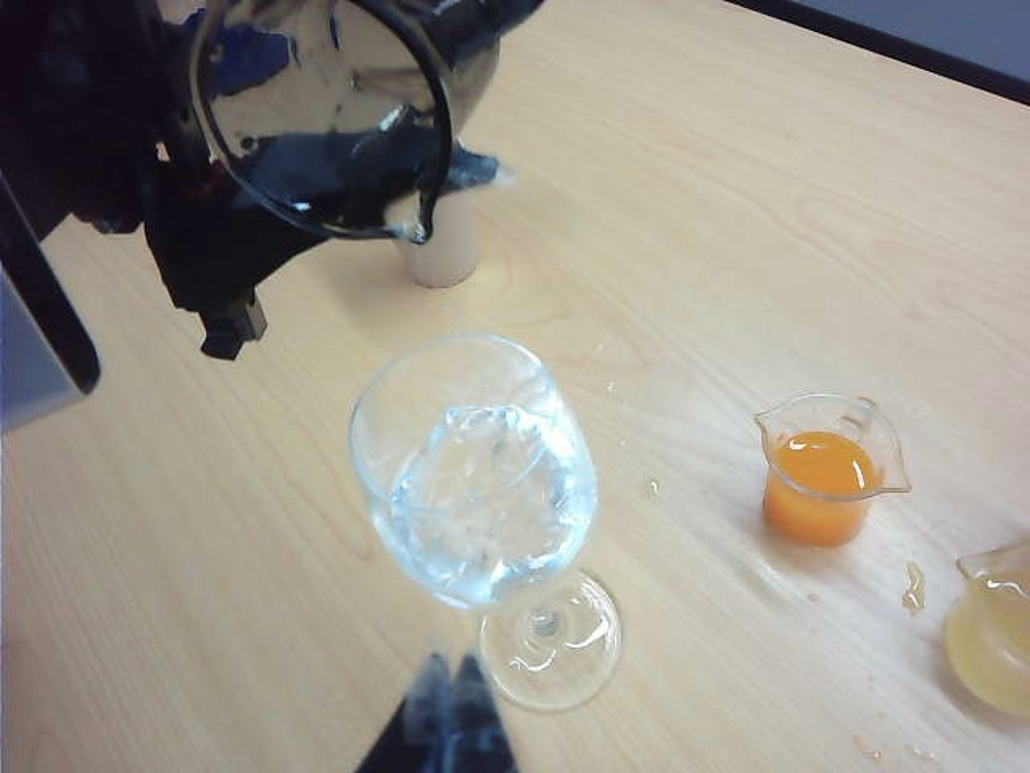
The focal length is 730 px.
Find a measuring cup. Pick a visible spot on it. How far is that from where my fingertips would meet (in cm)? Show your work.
Where the fingertips would meet: pixel (455, 669), depth ≈ 9.6 cm
Measuring cup: pixel (810, 508), depth ≈ 35.2 cm
Forward = object depth − fingertip depth = 35.2 − 9.6 = 25.6 cm
Right of the fingertips ≈ 14.6 cm
Down from the fingertips ≈ 2.2 cm
Total distance = √(forward² + right² + down²) = √(25.6² + 14.6² + 2.2²) = 29.6 cm
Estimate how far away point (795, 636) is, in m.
0.355
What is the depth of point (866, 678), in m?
0.338
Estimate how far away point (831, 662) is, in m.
0.345
